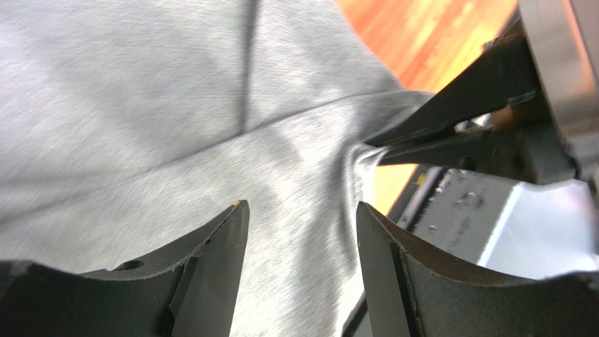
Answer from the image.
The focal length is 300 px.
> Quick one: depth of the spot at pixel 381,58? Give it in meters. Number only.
0.232
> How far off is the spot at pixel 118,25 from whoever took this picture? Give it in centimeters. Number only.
13.9
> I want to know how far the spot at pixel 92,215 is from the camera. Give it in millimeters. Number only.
139
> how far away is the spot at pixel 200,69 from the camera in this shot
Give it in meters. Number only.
0.161
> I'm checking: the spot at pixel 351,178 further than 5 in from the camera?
yes
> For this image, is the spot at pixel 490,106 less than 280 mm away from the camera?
yes
